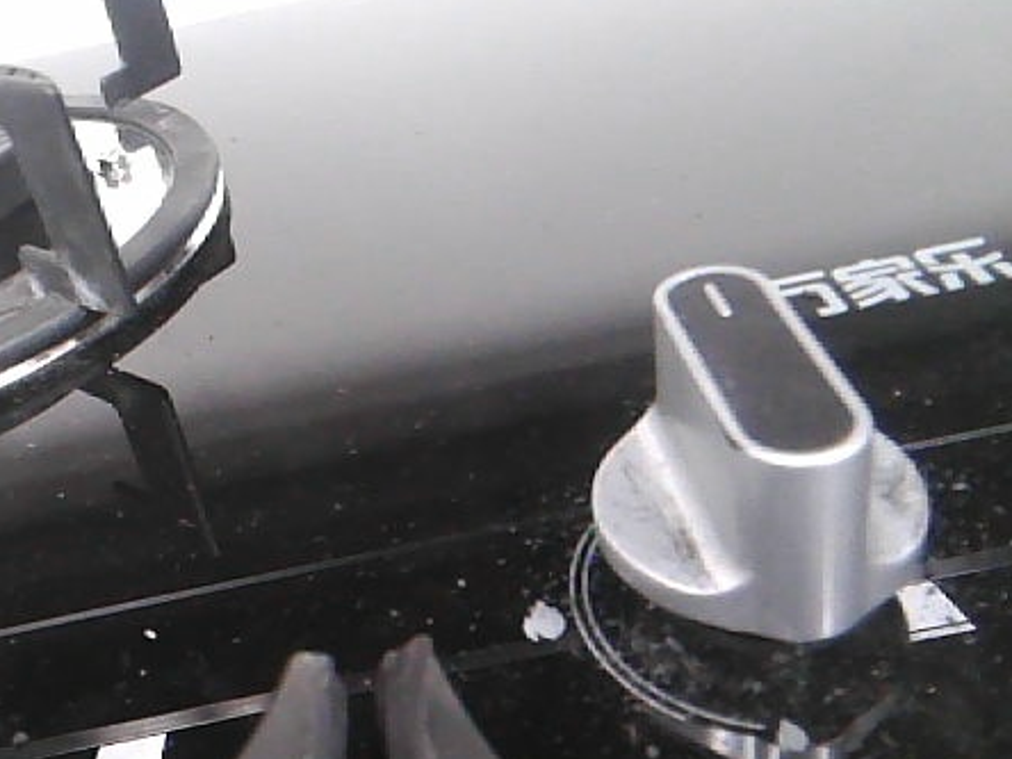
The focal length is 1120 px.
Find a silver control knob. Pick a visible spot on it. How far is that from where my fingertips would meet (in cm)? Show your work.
Where the fingertips would meet: at (357, 736), depth ≈ 11.6 cm
Silver control knob: at (757, 507), depth ≈ 13.0 cm
Forward = object depth - fingertip depth = 13.0 - 11.6 = 1.4 cm
Right of the fingertips ≈ 4.6 cm
Down from the fingertips ≈ -2.3 cm
Distance = sqrt(forward^2 + right^2 + down^2) = sqrt(1.4^2 + 4.6^2 + (-2.3)^2) = 5.3 cm
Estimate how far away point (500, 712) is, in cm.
15.0
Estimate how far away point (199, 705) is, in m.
0.162
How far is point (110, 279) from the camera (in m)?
0.238
